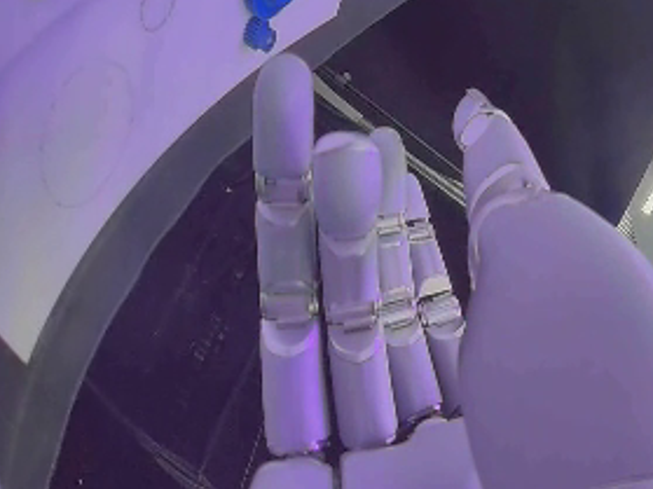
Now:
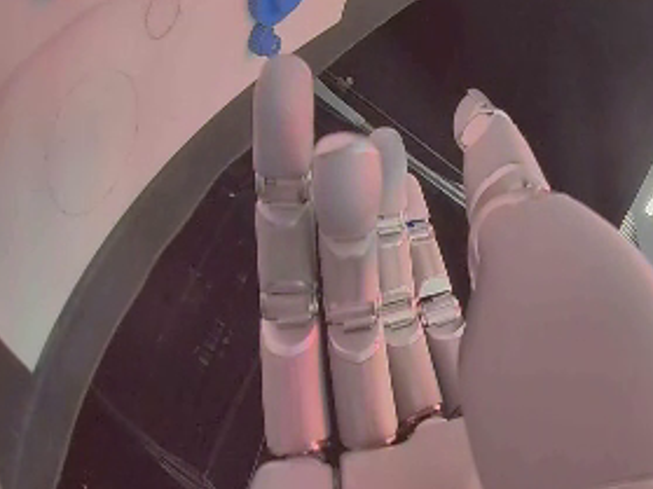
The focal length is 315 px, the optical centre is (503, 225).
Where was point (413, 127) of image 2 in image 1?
[412, 125]
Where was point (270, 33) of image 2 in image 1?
[265, 27]
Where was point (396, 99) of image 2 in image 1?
[394, 96]
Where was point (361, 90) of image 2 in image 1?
[359, 86]
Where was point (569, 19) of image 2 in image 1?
[568, 17]
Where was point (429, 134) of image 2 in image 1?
[428, 133]
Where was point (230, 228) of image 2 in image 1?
[227, 223]
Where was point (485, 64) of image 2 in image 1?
[483, 63]
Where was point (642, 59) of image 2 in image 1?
[640, 58]
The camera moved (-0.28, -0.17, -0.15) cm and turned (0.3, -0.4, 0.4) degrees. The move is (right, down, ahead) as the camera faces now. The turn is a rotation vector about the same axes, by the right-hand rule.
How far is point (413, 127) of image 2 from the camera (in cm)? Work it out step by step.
Match in image 1: (412, 125)
Lens distortion: too large to triangulate
Depth ~ 123.1 cm
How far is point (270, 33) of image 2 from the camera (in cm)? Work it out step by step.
Match in image 1: (265, 27)
Lens distortion: too large to triangulate
Depth ~ 18.6 cm
